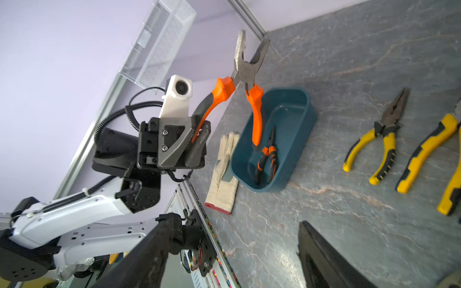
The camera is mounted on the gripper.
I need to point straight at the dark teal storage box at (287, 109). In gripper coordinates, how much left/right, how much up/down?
It's 152 mm right and 42 mm down in the gripper's frame.
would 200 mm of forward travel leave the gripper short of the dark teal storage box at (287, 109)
Yes.
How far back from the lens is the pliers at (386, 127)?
Estimated at 268 mm.
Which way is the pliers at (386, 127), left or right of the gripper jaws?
Hmm, right.
